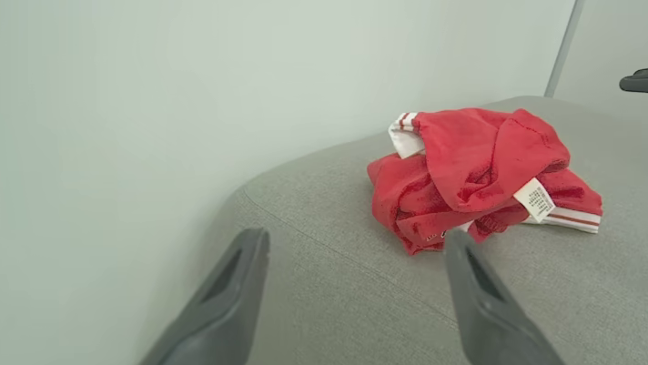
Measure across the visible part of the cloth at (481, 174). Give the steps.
Real span ≈ 17.5 cm
Edges: (375, 187), (567, 165)
Apparent span = √((567 − 375)² + (187 − 165)²) = 193 px
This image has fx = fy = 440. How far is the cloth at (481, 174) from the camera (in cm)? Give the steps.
Depth = focal length × real span ÷ apparent span = 440 × 17.5 ÷ 193 = 39.9 cm
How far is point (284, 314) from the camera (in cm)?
47.1
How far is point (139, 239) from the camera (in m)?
0.527
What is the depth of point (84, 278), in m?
0.487
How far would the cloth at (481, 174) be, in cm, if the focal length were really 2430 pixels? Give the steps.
Depth = focal length × real span ÷ apparent span = 2430 × 17.5 ÷ 193 = 220.3 cm
